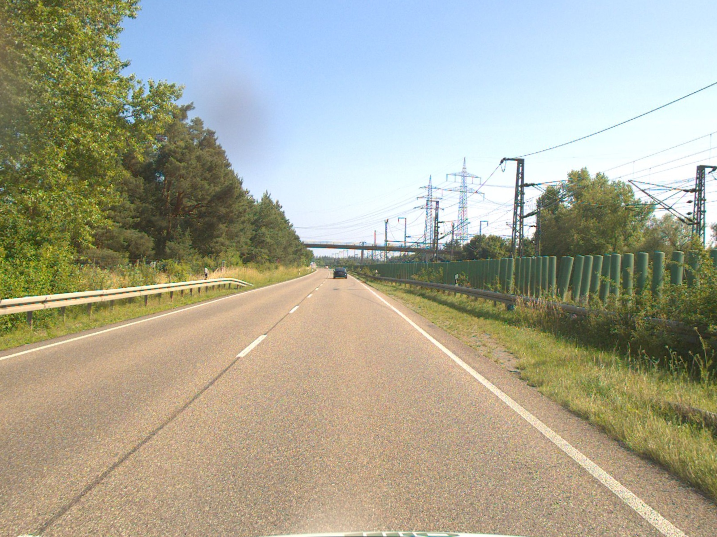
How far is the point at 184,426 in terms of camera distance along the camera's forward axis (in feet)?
22.8

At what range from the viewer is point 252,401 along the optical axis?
821 centimetres

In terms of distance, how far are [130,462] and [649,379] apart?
22.7 ft

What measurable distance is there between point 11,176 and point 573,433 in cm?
2718

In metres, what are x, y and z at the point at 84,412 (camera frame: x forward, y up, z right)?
(7.62, -1.45, -2.88)

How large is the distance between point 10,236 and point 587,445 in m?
19.0

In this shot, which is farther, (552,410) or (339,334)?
(339,334)

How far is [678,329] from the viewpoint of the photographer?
12579 millimetres

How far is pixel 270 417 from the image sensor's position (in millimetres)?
7469

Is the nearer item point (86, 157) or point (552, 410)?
point (552, 410)

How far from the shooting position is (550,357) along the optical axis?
12.3 m

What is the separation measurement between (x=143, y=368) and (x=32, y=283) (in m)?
11.3

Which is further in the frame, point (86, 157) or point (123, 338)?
point (86, 157)

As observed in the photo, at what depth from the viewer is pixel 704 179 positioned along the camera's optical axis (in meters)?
51.8

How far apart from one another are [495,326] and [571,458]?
13.6 metres

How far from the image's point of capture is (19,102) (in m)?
19.9

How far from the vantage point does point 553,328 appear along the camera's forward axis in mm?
17491

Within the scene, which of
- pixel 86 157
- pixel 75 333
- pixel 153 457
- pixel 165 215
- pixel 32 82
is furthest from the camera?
pixel 165 215

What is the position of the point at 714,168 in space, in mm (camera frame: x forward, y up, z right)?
(52270, 6920, 25866)

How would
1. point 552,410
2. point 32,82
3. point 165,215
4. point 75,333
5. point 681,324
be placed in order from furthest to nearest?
1. point 165,215
2. point 32,82
3. point 75,333
4. point 681,324
5. point 552,410

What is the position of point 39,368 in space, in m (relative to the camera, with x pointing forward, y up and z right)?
(10.75, -1.41, -4.73)

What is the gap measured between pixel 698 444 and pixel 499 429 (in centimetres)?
181

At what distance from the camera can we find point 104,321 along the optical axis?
1904 centimetres
